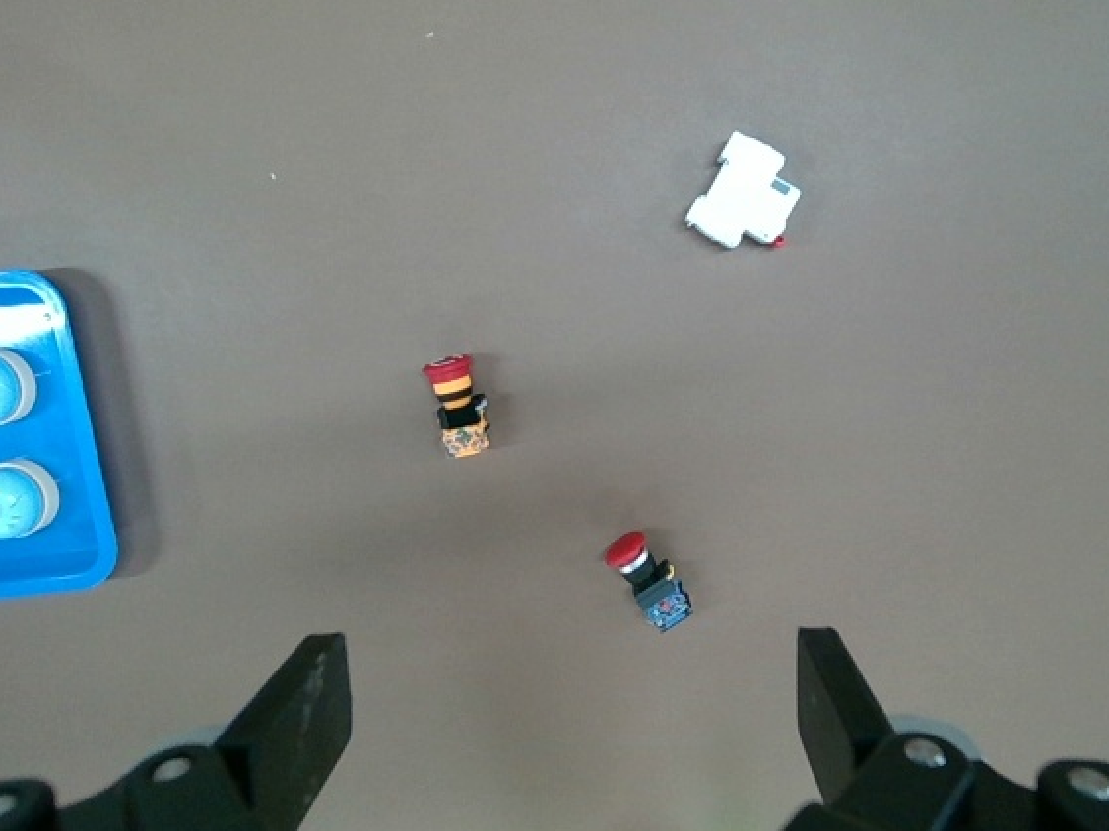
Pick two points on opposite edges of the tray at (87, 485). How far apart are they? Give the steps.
Real size ≈ 25.8 cm
Edges: (53, 282), (53, 593)
Size in pixels = 593 − 282 = 311 px
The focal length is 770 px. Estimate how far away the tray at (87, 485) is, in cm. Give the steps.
Distance from the camera = focal length × real size ÷ size in pixels = 770 × 25.8 ÷ 311 = 63.9 cm
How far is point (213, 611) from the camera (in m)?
0.658
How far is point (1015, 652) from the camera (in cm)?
64.7
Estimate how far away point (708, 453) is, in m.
0.629
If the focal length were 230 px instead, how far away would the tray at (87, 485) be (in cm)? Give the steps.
Distance from the camera = focal length × real size ÷ size in pixels = 230 × 25.8 ÷ 311 = 19.1 cm
